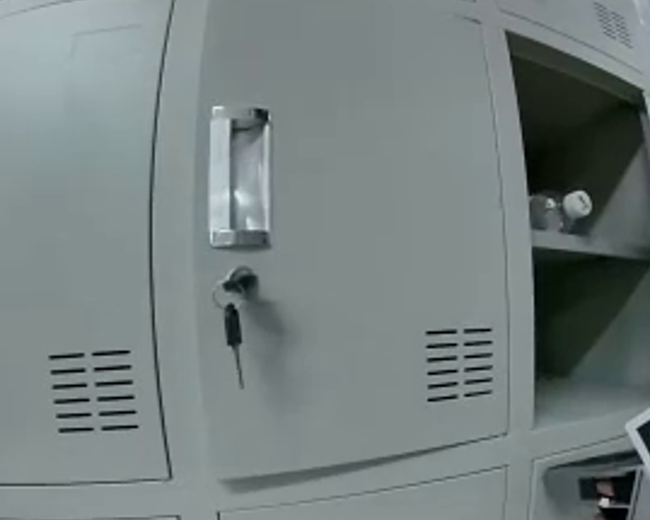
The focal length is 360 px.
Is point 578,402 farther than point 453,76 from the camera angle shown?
Yes

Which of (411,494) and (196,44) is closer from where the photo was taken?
(411,494)

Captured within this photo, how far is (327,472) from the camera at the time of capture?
0.251 metres

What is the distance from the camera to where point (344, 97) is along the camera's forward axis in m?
0.306

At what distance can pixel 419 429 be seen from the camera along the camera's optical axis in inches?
10.44

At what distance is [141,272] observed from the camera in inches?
10.28

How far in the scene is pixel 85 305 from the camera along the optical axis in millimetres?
251

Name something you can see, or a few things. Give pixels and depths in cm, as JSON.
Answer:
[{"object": "closed doors", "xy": [327, 230], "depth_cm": 28.0}]

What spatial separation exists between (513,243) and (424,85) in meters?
0.164

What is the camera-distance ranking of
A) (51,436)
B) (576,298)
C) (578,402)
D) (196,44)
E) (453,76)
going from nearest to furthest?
(51,436) → (196,44) → (453,76) → (578,402) → (576,298)

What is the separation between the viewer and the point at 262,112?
0.940 ft

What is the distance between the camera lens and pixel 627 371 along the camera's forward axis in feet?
1.423

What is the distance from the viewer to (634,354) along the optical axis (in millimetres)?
425

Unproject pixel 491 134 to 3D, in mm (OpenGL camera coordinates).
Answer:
(153, 125, -328)

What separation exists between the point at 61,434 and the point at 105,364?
2.67 inches

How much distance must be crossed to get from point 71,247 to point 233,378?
159 mm

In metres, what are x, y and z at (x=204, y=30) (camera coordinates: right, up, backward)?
(-0.105, 0.200, -0.302)

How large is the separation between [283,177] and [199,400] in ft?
0.578
